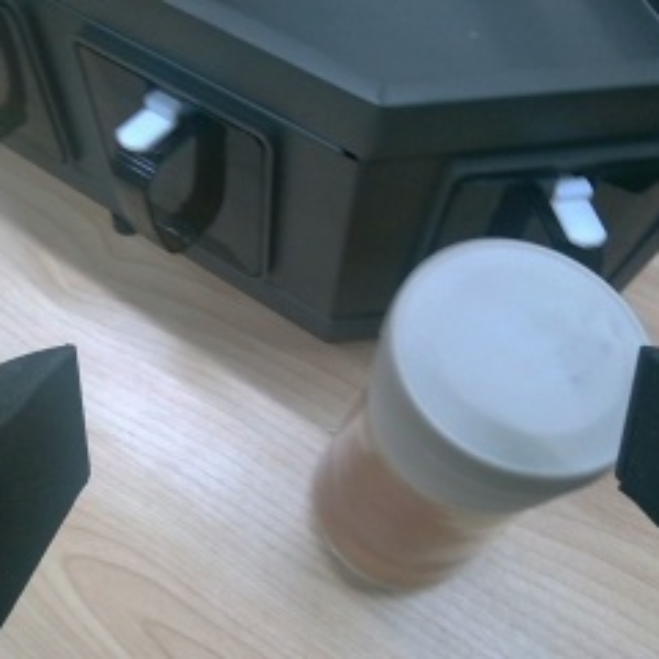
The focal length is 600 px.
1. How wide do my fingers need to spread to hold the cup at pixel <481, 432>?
4.5 centimetres
